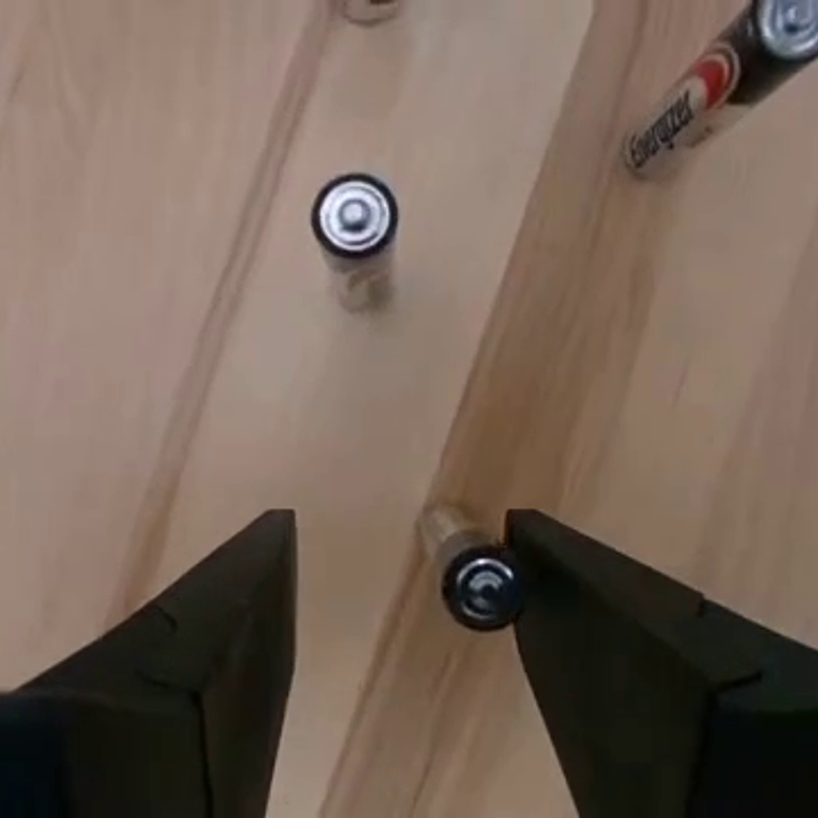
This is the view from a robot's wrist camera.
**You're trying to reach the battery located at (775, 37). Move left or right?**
It's right for the battery located at (775, 37).

